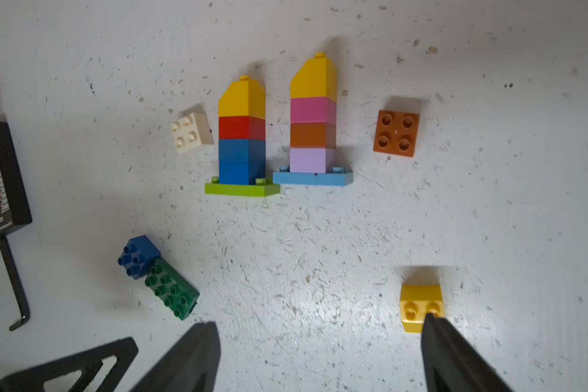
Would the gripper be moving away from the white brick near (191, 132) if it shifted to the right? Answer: Yep
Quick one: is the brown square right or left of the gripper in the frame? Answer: Right
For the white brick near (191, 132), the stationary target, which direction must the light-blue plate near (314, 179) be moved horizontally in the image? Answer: Left
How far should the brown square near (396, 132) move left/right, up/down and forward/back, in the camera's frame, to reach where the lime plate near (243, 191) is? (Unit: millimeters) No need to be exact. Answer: 129 millimeters left, then 45 millimeters down, then 30 millimeters forward
